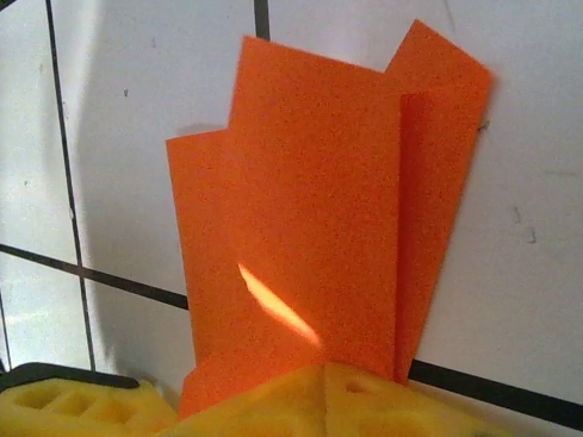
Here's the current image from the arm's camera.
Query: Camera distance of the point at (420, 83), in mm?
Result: Approximately 71 mm.
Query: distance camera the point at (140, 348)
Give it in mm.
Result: It's about 149 mm away.
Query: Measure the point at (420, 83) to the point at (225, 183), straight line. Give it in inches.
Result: The distance is about 1.9 in.
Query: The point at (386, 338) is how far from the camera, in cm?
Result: 8.0 cm.
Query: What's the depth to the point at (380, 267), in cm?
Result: I'd estimate 7.9 cm.
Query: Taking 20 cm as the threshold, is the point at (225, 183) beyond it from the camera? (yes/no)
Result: No
